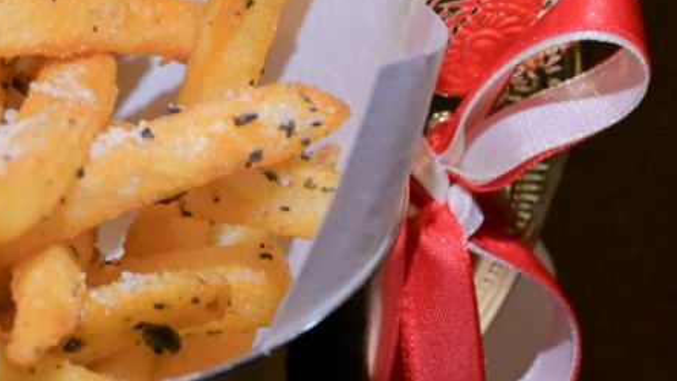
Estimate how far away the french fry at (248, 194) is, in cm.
73.2
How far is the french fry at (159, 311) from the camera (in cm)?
71.7
